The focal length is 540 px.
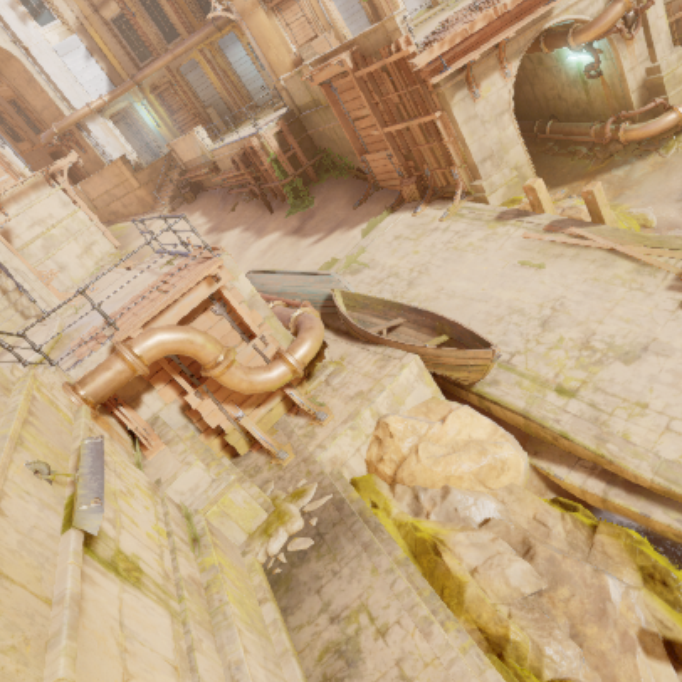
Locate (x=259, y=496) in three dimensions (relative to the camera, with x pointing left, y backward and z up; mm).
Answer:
(1351, -9548, -2682)

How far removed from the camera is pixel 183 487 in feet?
27.5

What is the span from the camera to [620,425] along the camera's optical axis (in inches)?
353

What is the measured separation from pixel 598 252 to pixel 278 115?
15.8m

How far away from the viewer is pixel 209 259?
35.9 feet

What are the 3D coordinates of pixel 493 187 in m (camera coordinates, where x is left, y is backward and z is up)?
(-4.74, -16.08, 4.75)

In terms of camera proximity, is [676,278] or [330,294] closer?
[676,278]

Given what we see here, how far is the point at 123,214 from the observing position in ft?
118

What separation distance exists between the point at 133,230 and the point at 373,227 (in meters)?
19.0

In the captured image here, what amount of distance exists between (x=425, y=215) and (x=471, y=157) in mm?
2288

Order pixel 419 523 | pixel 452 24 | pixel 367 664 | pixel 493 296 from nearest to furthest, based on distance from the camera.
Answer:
pixel 367 664 → pixel 419 523 → pixel 493 296 → pixel 452 24

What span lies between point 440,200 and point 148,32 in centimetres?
2401

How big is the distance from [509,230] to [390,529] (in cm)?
917

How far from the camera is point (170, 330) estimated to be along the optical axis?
962cm

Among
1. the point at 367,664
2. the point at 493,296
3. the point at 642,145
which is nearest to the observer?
the point at 367,664

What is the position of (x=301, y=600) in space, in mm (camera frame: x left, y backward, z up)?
(497, -7509, -3551)

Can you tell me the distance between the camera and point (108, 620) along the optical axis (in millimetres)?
4826

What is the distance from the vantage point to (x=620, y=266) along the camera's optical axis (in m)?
11.7

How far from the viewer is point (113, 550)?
5.82m

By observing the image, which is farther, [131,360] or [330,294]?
[330,294]

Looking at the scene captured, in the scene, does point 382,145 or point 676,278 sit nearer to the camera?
point 676,278

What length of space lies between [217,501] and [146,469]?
1.45 meters

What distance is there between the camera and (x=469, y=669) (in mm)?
5513
